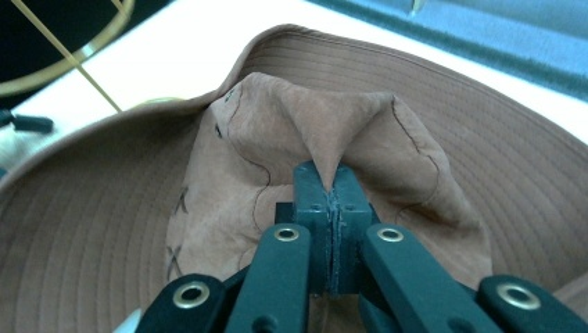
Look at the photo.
hey which is further back, the surface at (339, 25) or the surface at (411, 135) The surface at (339, 25)
How much distance separates the camera from the surface at (383, 124)? [centimeters] No need to be exact. 14cm
What is the direct line distance between the surface at (383, 124) and the surface at (144, 100)? [centimeters] No need to be exact. 41cm
Between the surface at (144, 100) and the surface at (315, 196), what's closest to the camera? The surface at (315, 196)
How far apart are the surface at (379, 192) and the surface at (323, 143) in real space, point to point? [centimeters] No need to be exact. 5cm
How much distance lies between the surface at (339, 25) and the surface at (411, 135), point to point? [centimeters] No need to be exact. 40cm
Which is the far one, the surface at (323, 143) or the surface at (379, 192)? The surface at (379, 192)
